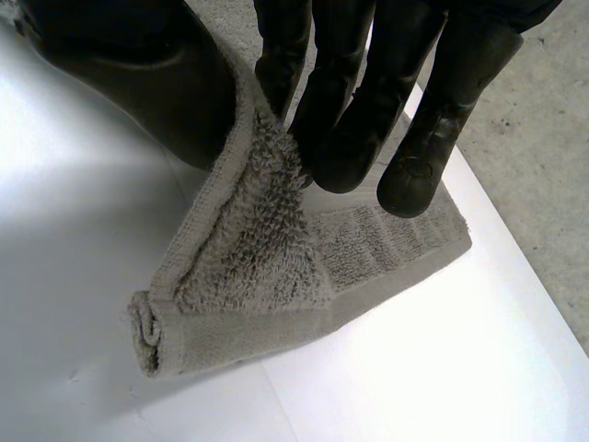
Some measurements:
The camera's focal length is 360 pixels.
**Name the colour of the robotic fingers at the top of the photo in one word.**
Black

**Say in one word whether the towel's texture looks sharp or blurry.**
Sharp

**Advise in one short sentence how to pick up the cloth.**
Pinch a raised fold or edge of the cloth gently and lift it slowly.

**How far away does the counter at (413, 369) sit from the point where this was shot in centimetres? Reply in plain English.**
Roughly 22.9 centimetres.

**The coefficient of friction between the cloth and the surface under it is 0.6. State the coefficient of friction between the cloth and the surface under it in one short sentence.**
The coefficient of friction between the cloth and the surface is 0.6.

